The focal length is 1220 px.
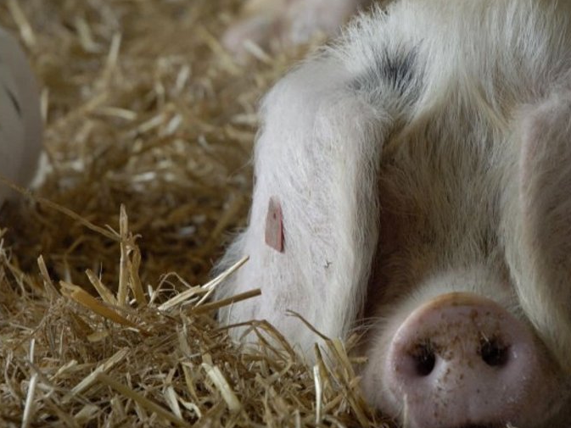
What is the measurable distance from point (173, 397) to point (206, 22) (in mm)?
3654

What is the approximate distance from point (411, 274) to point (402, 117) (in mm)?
225

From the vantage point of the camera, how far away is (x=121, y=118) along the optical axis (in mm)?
3645

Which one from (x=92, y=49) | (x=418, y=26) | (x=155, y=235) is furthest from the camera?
(x=92, y=49)

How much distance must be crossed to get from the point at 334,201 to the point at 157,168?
1.55 metres

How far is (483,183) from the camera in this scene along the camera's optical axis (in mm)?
1624

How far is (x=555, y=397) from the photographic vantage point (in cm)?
154

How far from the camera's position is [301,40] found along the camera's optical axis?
169 inches

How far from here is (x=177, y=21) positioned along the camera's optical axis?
5.14m

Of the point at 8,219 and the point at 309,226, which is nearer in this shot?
the point at 309,226

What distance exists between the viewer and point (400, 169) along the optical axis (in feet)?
5.45

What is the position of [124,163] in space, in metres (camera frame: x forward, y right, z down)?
(3.17, -0.42, -0.13)

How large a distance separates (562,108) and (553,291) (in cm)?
23

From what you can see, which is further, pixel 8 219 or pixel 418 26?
pixel 8 219

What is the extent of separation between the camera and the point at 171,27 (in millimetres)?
4896

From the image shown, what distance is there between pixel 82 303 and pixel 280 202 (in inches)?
12.4

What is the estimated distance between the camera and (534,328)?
5.05 feet

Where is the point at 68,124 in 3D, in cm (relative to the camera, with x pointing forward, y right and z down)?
(364, -65, -27)

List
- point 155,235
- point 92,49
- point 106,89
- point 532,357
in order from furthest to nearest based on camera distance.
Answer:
point 92,49
point 106,89
point 155,235
point 532,357

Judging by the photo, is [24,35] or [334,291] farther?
[24,35]

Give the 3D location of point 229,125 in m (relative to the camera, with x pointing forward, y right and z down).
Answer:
(3.36, -0.15, -0.24)

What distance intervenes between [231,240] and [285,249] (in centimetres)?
89

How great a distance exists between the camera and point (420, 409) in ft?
4.96
